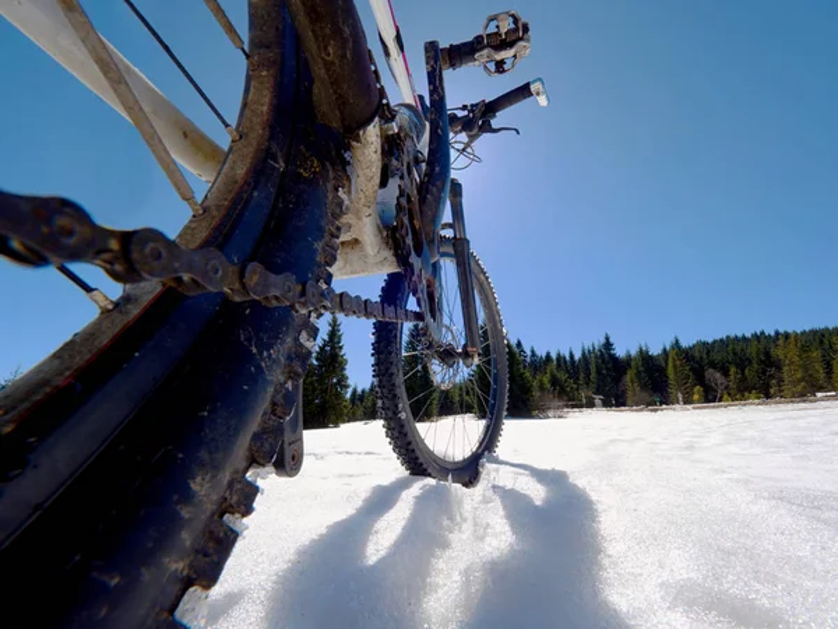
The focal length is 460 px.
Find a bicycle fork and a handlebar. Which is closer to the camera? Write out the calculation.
Bicycle fork: at (464, 276), depth ~ 112.7 cm
Handlebar: at (496, 106), depth ~ 128.1 cm
Compare the depths: 112.7 < 128.1
Answer: bicycle fork
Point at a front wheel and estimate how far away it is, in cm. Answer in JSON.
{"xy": [437, 385], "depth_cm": 119.7}
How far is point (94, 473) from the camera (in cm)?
37.7
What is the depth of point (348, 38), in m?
0.526
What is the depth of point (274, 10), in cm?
54.6
